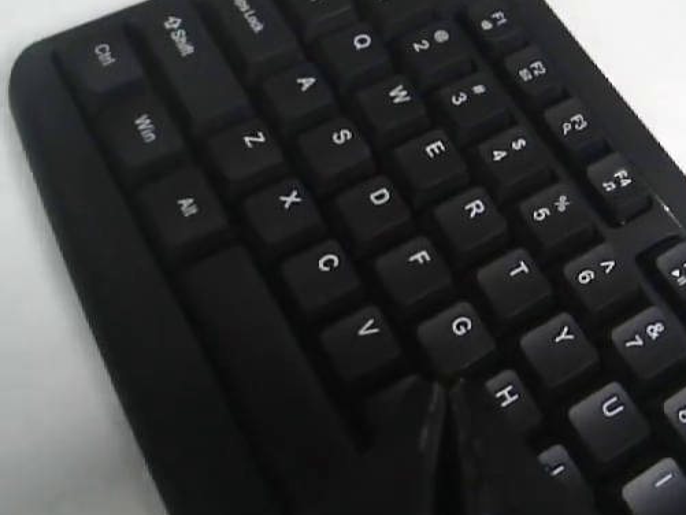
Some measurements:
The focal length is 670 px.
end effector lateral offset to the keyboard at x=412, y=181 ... Left by 7 mm.
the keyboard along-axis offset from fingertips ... 61 mm.
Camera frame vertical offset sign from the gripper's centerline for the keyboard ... Up.
